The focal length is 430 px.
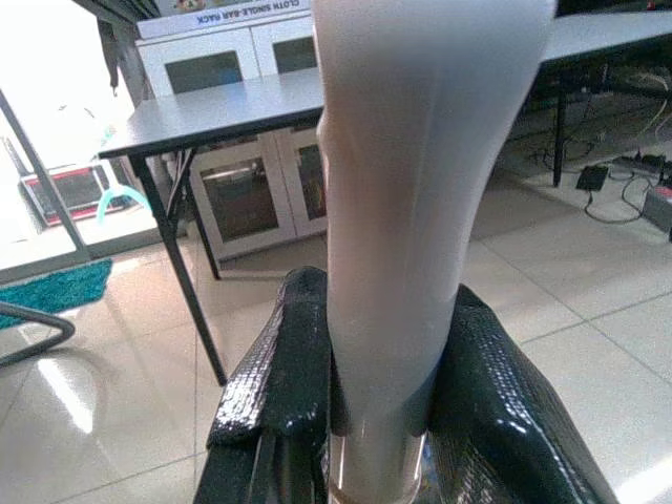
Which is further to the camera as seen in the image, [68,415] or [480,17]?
[68,415]

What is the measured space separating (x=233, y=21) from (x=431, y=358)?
139.6cm

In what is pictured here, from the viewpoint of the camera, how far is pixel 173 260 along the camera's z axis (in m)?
0.928

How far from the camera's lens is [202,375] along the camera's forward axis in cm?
113.3

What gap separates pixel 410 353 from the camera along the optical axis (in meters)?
0.063

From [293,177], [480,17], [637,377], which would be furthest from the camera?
[293,177]

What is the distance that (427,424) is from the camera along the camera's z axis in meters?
0.078

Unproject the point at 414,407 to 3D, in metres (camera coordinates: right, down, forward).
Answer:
(0.013, 0.026, 0.071)

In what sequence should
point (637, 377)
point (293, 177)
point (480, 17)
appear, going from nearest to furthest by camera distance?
point (480, 17)
point (637, 377)
point (293, 177)

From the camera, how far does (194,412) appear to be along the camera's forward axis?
1.039m

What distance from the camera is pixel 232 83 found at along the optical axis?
130.0 centimetres

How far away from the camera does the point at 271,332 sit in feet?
0.220

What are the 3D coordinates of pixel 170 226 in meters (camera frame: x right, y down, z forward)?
(-0.349, -0.054, 0.896)

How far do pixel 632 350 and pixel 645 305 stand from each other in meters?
0.174

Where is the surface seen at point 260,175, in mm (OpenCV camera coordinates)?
(-262, -258, 1455)

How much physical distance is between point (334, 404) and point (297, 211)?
149.0cm

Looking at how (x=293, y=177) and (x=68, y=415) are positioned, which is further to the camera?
(x=293, y=177)

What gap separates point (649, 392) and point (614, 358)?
0.094 metres

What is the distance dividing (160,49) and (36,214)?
3.189ft

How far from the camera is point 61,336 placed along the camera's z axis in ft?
4.299

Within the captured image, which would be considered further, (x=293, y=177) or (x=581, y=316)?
(x=293, y=177)

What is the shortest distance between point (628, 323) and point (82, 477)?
131.9 cm

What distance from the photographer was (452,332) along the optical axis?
7.3cm
